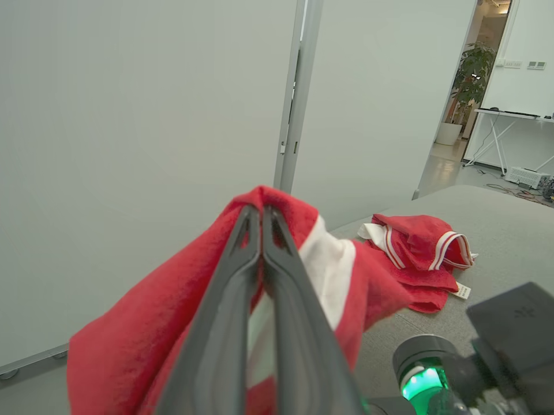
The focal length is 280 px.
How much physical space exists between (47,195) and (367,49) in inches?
35.48

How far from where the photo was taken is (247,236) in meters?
0.089

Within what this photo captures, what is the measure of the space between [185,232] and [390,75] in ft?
2.805

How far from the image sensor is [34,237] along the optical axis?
0.445 metres

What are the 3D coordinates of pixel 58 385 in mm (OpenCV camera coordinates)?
(-455, 375, 539)

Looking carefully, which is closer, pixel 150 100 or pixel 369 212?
pixel 150 100

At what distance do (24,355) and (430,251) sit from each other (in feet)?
2.551

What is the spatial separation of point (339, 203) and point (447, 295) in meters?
0.629

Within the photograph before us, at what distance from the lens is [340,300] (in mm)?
98

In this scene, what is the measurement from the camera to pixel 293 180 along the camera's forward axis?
0.852m

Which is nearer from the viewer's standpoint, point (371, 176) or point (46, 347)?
point (46, 347)

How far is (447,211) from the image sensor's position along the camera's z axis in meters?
0.798

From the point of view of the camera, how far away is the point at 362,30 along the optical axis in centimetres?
79.8

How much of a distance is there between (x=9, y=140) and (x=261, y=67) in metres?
0.499

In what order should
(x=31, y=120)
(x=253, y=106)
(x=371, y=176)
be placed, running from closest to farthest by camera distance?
(x=31, y=120), (x=253, y=106), (x=371, y=176)

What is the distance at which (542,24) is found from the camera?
3007 millimetres

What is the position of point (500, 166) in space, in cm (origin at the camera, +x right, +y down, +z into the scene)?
(275.3, -50.4, 359.9)

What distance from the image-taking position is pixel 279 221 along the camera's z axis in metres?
0.093

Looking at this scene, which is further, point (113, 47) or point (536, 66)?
point (536, 66)

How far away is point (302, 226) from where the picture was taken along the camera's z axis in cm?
9.8

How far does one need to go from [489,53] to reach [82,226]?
497.5cm

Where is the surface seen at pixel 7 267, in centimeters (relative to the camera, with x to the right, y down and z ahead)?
(-46.2, 10.5, 43.2)

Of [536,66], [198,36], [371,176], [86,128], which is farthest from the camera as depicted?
[536,66]
